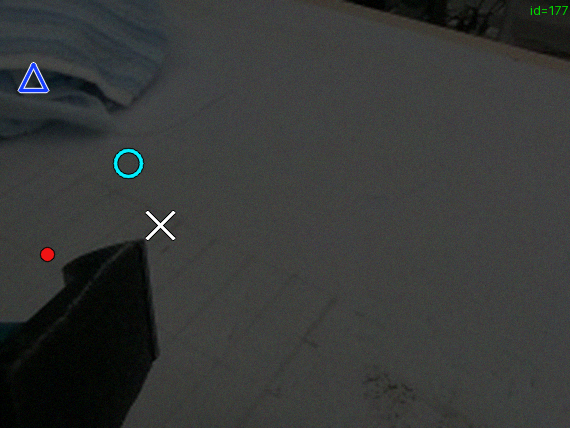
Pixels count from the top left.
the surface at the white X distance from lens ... 23.4 cm
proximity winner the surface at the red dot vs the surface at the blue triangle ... The surface at the red dot
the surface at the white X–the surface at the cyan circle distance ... 5.0 cm
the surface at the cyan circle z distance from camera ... 26.8 cm
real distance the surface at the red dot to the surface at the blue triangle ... 10.8 cm
